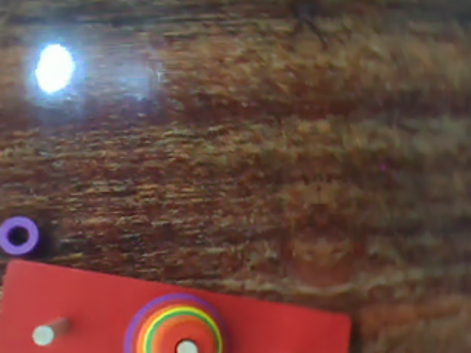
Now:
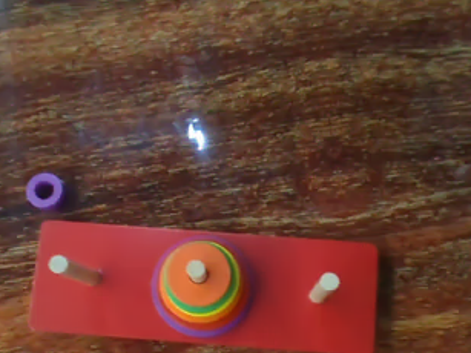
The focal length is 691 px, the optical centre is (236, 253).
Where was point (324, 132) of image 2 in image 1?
[312, 198]
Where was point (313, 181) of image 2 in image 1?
[298, 248]
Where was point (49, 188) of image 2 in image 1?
[24, 233]
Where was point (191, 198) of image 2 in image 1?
[173, 254]
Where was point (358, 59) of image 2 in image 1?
[350, 124]
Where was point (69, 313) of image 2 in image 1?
out of view
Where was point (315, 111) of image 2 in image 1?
[304, 174]
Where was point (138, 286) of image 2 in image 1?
[113, 346]
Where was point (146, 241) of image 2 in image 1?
[123, 299]
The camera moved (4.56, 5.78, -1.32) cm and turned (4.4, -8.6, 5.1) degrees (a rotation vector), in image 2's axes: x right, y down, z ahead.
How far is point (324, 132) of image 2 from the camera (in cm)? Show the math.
Match in image 1: (312, 198)
Lens distortion: small
With the camera's turn undone = (312, 198) rotated by (-4.4, 8.6, -5.1) degrees = (416, 239)
Shift in y = 239 - 132 = 107 px
Pixels from centre = 239 - 253 = -14 px
Depth = (focal length * move down - pixels from centre * move ahead) / shift = (691 * 5.78 - (-14) * (-1.32)) / 107 = (3993.98 - 18.48) / 107 = 3975.5 / 107 = 37.2 cm
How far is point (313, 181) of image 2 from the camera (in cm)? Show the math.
Match in image 1: (298, 248)
Lens distortion: small
With the camera's turn undone = (298, 248) rotated by (-4.4, 8.6, -5.1) degrees = (407, 291)
Shift in y = 291 - 181 = 110 px
Pixels from centre = 291 - 253 = 38 px
Depth = (focal length * move down - pixels from centre * move ahead) / shift = (691 * 5.78 - 38 * (-1.32)) / 110 = (3993.98 - (-50.16)) / 110 = 4044.14 / 110 = 36.8 cm
